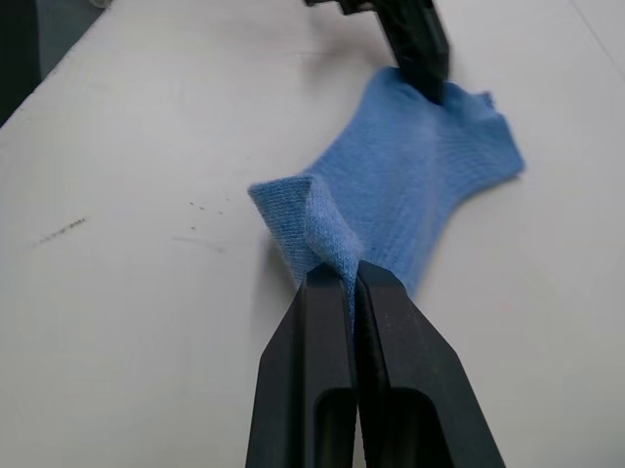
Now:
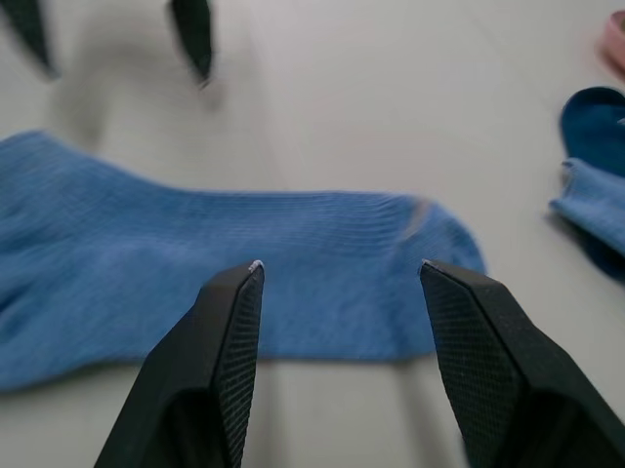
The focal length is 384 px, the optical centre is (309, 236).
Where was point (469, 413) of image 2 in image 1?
on the gripper
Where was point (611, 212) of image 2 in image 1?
out of view
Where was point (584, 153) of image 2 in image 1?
out of view
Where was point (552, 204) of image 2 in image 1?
out of view
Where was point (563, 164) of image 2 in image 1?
out of view
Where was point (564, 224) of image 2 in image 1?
out of view
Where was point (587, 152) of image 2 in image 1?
out of view
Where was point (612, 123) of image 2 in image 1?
out of view
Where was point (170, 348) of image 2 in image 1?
on the gripper
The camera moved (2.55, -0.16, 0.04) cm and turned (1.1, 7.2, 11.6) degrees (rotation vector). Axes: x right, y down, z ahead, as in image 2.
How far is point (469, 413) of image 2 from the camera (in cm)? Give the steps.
Match in image 1: it moves with the camera, so can't triangulate
Depth: about 7.5 cm
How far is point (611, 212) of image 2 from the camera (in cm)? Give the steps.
Match in image 1: out of view, so can't triangulate
Depth: about 20.6 cm
